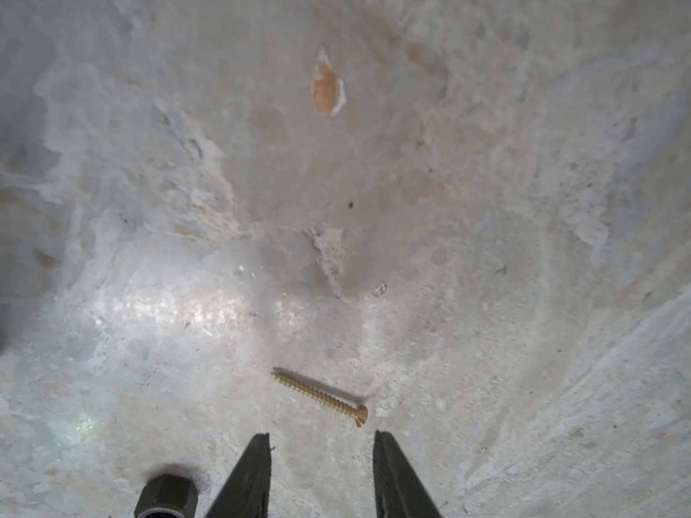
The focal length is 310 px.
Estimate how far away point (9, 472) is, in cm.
12.6
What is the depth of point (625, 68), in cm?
7.6
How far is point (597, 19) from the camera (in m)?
0.071
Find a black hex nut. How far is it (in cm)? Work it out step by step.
Position in the image: (165, 504)
Edges: (138, 502), (196, 502)
Span in the image = 196 - 138 = 58 px
Physical span ≈ 2.3 cm
Depth = focal length × physical span / span in the image = 310 × 2.3 / 58 = 12.3 cm
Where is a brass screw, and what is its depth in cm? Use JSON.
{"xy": [321, 394], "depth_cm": 11.6}
